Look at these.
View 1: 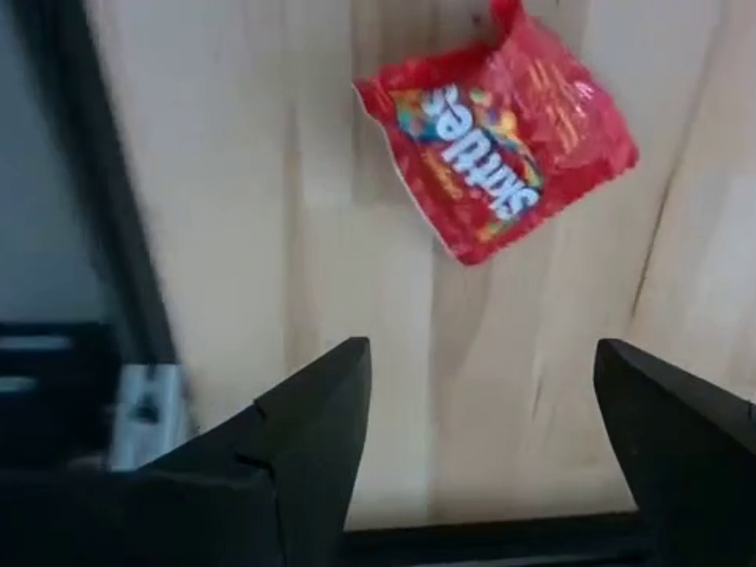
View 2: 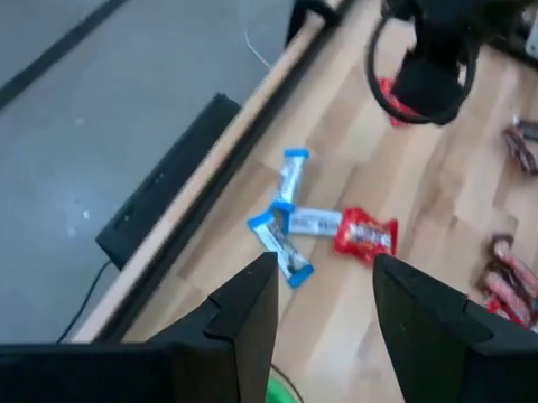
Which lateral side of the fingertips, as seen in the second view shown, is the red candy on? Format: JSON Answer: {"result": "right"}
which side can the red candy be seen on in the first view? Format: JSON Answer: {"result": "right"}
